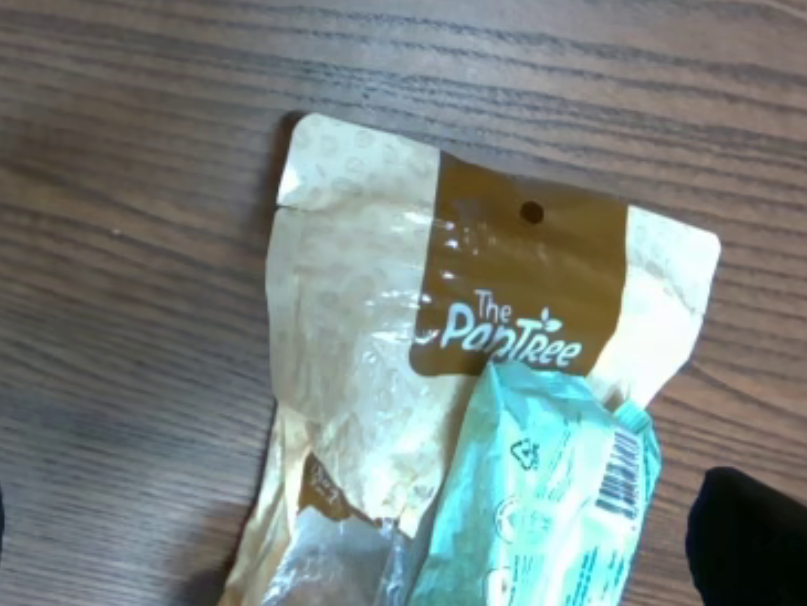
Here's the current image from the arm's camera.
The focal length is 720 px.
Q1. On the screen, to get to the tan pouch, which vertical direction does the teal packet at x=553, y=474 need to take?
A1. Up.

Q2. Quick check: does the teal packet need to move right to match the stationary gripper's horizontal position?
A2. No.

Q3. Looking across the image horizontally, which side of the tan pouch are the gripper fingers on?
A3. Left.

